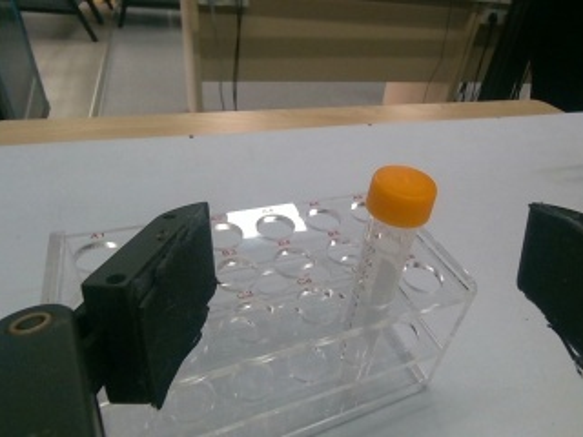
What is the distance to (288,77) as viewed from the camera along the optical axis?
5.164 feet

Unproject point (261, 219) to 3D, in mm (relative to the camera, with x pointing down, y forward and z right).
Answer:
(0, 185, -13)

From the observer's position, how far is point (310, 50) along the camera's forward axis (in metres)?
1.530

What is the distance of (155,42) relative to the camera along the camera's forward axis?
3091 mm

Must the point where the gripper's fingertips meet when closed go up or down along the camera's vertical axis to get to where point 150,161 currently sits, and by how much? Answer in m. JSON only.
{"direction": "up", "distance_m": 0.057}

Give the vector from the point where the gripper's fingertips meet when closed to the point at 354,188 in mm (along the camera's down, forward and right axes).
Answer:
(-34, 232, 36)

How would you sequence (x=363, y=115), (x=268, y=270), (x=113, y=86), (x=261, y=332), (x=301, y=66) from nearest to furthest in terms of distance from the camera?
(x=261, y=332) → (x=268, y=270) → (x=363, y=115) → (x=301, y=66) → (x=113, y=86)

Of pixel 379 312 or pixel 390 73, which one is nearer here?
pixel 379 312

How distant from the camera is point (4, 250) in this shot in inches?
10.14

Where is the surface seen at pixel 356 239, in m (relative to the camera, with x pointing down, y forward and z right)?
(0.010, 0.179, 0.030)

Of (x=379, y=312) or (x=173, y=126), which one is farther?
(x=173, y=126)

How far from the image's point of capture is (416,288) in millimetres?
161

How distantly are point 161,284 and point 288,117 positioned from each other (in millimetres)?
450

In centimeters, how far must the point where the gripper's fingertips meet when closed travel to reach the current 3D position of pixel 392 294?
4.4

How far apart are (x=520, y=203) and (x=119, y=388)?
1.202ft

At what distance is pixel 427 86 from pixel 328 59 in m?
0.495

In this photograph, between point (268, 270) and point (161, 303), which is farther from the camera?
point (268, 270)

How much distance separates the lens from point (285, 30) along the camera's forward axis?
57.69 inches

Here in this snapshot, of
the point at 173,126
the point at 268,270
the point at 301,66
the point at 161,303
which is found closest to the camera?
the point at 161,303

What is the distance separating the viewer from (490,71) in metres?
1.426

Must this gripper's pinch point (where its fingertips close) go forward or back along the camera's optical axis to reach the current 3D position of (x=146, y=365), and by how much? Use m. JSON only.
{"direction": "back", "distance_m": 0.044}

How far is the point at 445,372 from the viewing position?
20.5cm

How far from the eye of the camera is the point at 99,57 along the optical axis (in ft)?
8.845

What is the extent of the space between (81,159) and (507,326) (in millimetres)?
350

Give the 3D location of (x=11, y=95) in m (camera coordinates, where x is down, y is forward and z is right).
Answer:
(-0.396, 1.347, -0.895)

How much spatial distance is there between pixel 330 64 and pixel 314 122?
1206 millimetres

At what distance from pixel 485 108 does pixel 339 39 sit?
1.082m
